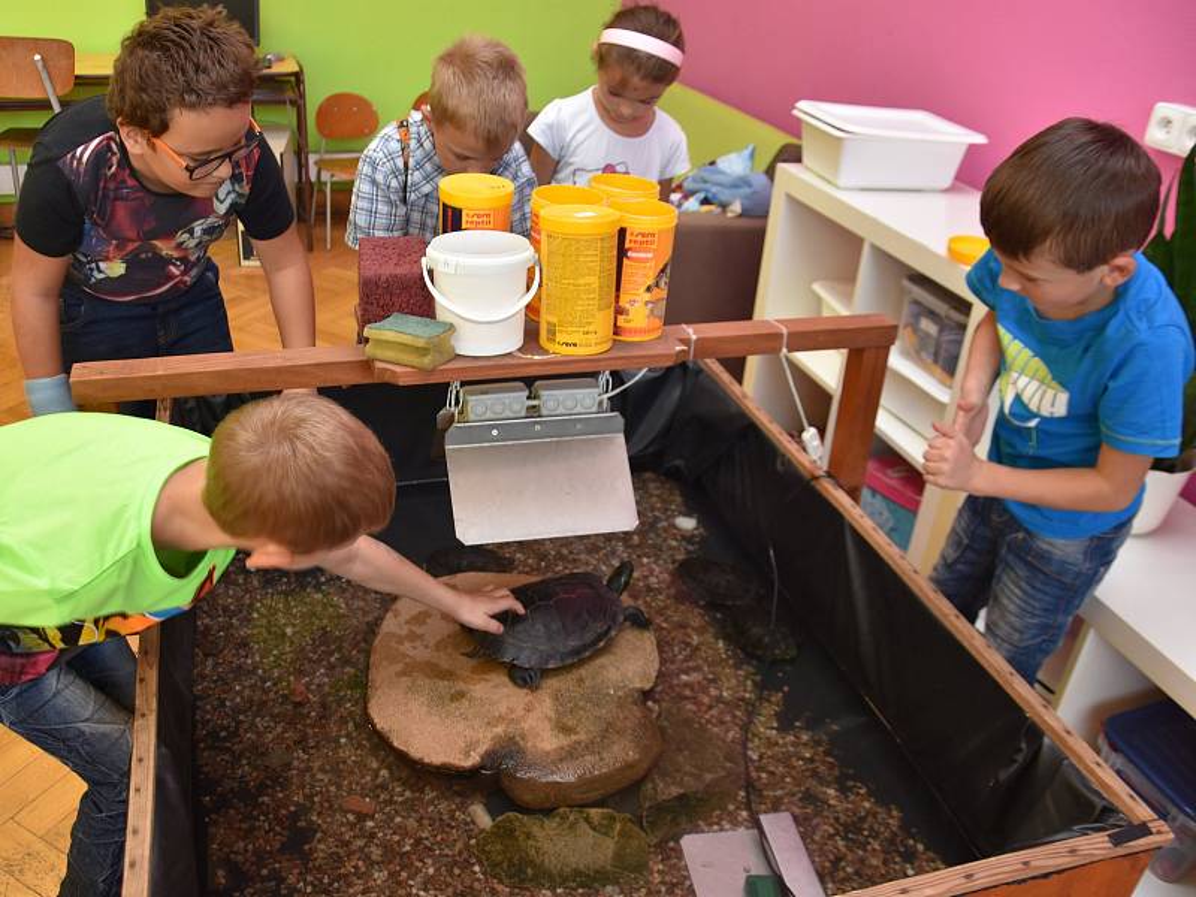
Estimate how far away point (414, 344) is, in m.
1.16
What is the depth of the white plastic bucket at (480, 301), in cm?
117.4
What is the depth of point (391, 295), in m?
1.21
